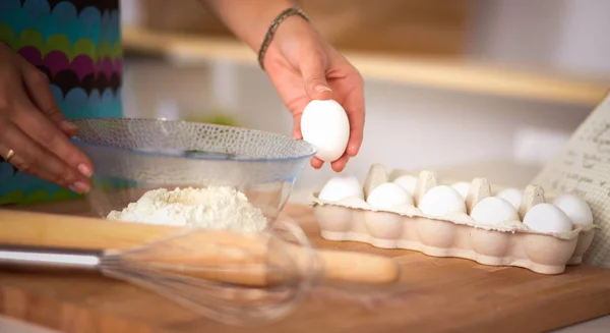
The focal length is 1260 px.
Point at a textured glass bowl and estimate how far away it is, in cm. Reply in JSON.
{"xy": [188, 161], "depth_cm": 100.5}
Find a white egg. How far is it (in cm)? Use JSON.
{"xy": [325, 128], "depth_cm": 113.4}
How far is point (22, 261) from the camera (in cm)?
98.4
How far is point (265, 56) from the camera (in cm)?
129.4
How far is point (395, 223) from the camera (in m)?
1.116
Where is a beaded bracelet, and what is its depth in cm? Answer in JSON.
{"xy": [275, 29], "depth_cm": 127.8}
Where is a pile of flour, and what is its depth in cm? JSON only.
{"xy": [194, 209], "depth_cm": 104.0}
